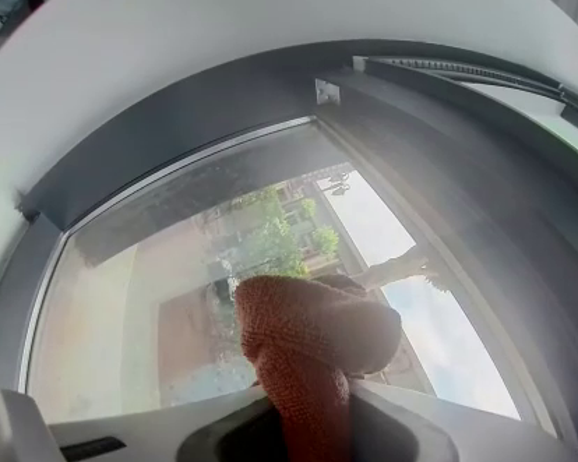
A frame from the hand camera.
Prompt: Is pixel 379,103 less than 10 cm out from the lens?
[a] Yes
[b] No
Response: [b]

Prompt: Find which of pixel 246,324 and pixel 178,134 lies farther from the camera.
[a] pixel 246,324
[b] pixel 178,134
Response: [b]

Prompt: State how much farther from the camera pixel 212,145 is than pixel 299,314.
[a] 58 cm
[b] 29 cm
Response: [b]

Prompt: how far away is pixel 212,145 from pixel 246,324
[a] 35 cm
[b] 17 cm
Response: [a]

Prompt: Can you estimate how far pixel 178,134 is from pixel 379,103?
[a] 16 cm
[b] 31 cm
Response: [b]

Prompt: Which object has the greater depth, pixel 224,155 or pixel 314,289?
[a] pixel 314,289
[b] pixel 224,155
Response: [b]

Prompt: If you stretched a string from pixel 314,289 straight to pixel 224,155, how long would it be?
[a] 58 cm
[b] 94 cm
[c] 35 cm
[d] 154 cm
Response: [c]

